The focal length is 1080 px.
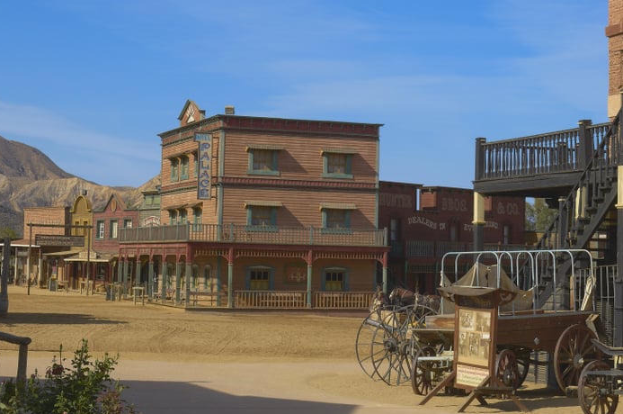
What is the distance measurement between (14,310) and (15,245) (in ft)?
127

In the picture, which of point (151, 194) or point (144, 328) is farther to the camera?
point (151, 194)

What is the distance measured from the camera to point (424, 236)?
57889 mm

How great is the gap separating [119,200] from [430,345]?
174 feet

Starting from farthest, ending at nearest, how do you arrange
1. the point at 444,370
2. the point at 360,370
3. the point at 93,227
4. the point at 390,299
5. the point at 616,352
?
the point at 93,227, the point at 390,299, the point at 360,370, the point at 444,370, the point at 616,352

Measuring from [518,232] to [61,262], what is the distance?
3439 cm

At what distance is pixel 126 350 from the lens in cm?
2995

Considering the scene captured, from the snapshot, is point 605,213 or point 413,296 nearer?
point 605,213

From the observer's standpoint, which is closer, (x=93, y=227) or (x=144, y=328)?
(x=144, y=328)

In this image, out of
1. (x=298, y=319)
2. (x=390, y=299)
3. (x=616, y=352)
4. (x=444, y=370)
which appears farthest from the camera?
(x=298, y=319)

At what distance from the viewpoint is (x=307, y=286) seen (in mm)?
48101

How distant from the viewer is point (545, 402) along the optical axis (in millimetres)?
18914

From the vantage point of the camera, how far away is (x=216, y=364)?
1068 inches

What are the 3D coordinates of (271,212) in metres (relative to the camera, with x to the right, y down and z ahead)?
(-1.81, 0.27, 49.69)

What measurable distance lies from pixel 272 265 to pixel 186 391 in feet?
97.6

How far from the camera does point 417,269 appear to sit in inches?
2292

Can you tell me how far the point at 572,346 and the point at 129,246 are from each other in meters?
38.9

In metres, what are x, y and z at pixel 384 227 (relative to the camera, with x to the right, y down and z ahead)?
(3.71, 1.03, 54.87)

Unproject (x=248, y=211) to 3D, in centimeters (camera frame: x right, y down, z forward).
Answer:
(-286, 22, 4931)

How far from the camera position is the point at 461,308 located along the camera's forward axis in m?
18.1

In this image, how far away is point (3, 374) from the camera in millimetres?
21018

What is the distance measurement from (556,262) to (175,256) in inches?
1240

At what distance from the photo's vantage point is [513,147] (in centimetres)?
2488
